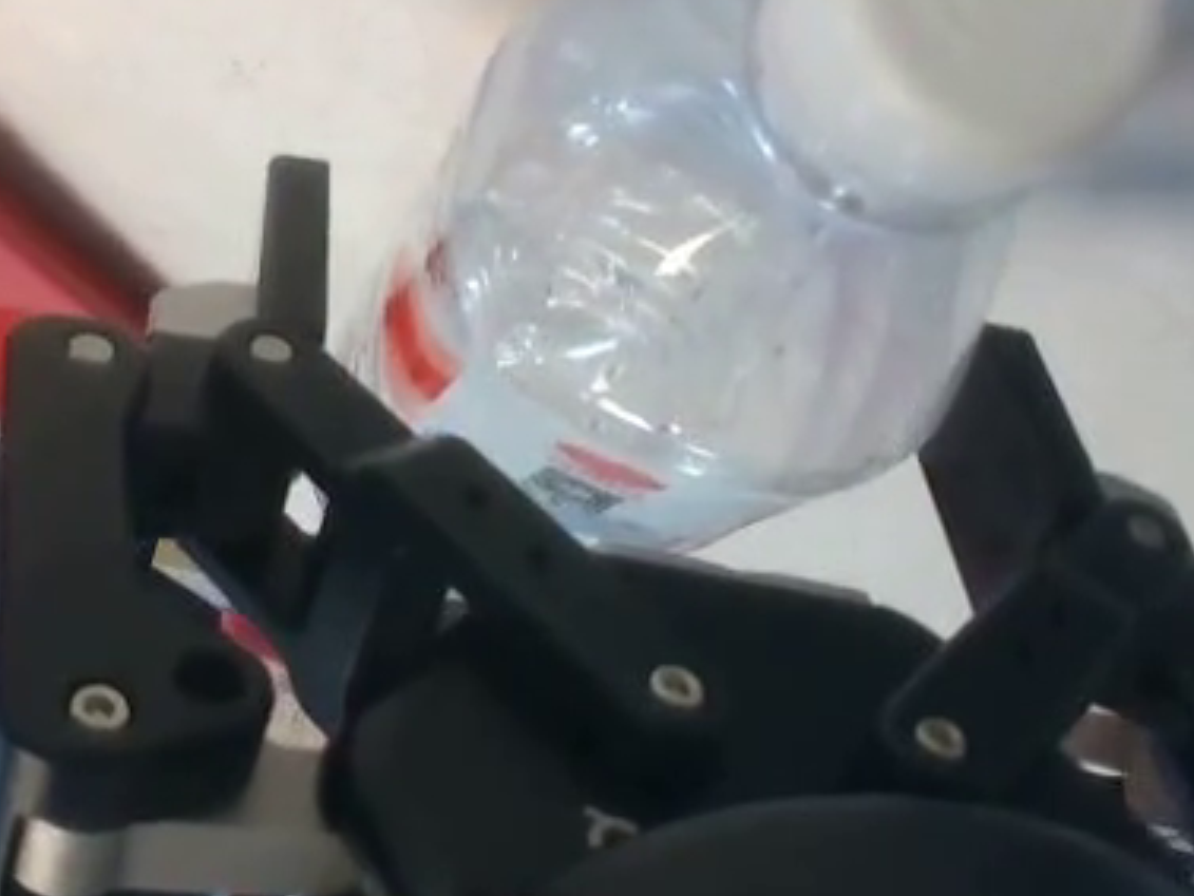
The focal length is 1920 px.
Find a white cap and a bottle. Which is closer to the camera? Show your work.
White cap: at (964, 7), depth ≈ 16.2 cm
Bottle: at (688, 292), depth ≈ 19.9 cm
Depths: 16.2 < 19.9
Closer: white cap
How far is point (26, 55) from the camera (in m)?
0.327
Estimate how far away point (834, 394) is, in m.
0.200
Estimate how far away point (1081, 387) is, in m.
0.347
